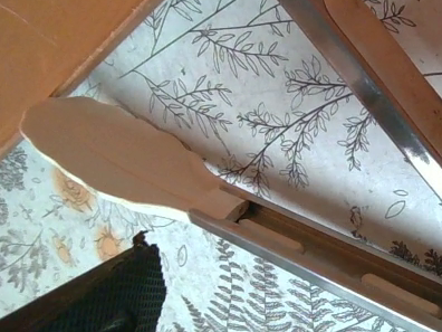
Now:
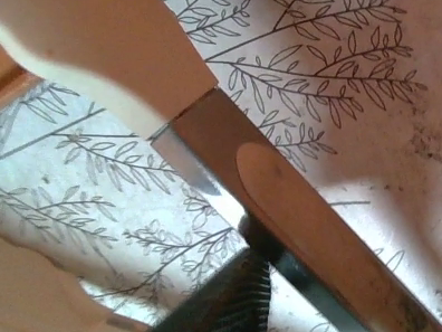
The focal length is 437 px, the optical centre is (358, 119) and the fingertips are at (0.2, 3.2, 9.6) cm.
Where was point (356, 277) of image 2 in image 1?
[420, 102]
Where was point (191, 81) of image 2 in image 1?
out of view
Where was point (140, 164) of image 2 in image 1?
[252, 52]
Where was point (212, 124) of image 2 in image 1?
out of view
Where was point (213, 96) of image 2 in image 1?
out of view
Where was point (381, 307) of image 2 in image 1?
out of view
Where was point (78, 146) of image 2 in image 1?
[208, 39]
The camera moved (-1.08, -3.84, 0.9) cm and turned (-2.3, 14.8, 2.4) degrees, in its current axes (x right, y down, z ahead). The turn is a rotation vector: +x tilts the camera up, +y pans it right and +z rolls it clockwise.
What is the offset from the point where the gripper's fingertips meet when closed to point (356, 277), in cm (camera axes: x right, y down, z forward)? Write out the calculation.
Same point in image 1: (420, 102)
Lens distortion: small
Corrected for the turn = (420, 102) rotated by (2.3, -14.8, -2.4) degrees = (305, 84)
Disparity in y = 84 - 277 = -193 px
Pixels from centre = 84 - 119 = -35 px
Depth = (focal length * move down - pixels from centre * move ahead) / disparity = (437 * (-3.84) - (-35) * 0.9) / (-193) = (-1678.08 - (-31.5)) / (-193) = -1646.58 / (-193) = 8.5 cm
Right of the camera = (x - centre x) * depth / focal length = (356 - 358) * 8.5 / 437 = 0.0 cm
Down from the camera = (y - centre y) * depth / focal length = (277 - 119) * 8.5 / 437 = 3.1 cm
From the fingertips = (right, down, depth) - fingertips = (0.0, 3.1, 8.5) - (0.2, 3.2, 9.6) = (-0.2, -0.1, -1.1) cm
Between the fingers? yes
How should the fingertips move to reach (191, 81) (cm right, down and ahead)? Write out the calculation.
Same point in image 1: out of view, so can't triangulate
Depth ~ 7.7 cm
Right of the camera = (x - centre x) * depth / focal length = (191 - 358) * 7.7 / 437 = -2.9 cm
Down from the camera = (y - centre y) * depth / focal length = (81 - 119) * 7.7 / 437 = -0.7 cm
From the fingertips = (right, down, depth) - fingertips = (-2.9, -0.7, 7.7) - (0.2, 3.2, 9.6) = (-3.1, -3.9, -1.9) cm
Between the fingers? no
